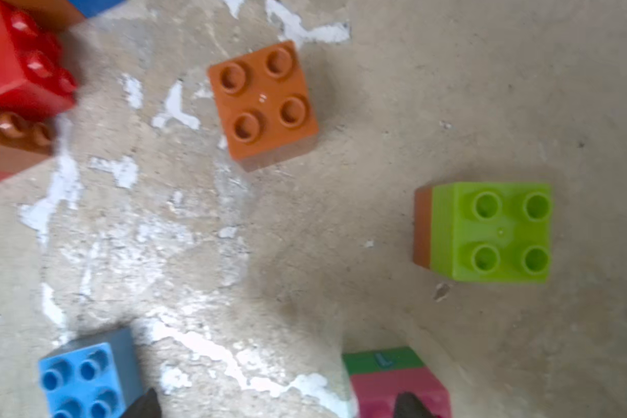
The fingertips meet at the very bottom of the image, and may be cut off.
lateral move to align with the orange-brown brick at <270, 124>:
0.2 centimeters left
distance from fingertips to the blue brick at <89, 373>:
9.1 centimeters
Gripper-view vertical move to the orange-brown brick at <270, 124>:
up
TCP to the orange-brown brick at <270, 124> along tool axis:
5.6 centimeters
